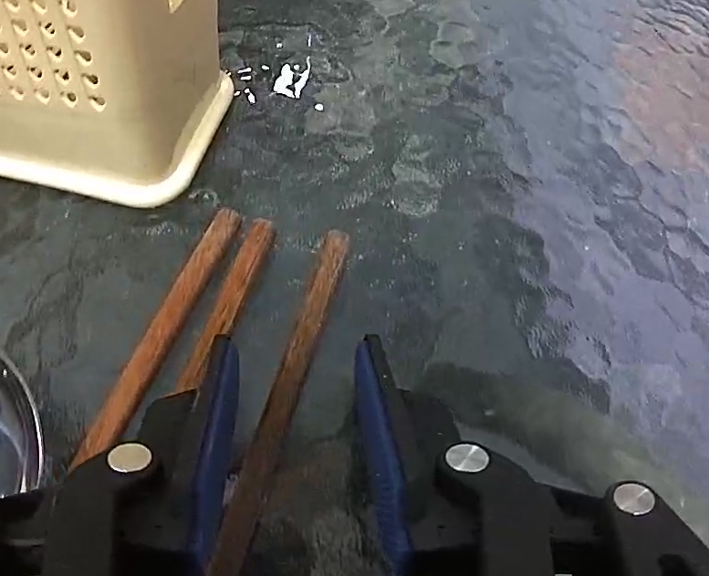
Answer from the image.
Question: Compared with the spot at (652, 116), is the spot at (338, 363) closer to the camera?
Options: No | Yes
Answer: Yes

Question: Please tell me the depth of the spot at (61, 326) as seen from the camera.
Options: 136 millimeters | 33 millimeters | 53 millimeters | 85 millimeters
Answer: 136 millimeters

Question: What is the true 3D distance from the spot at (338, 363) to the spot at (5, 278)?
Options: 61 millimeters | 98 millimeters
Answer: 98 millimeters

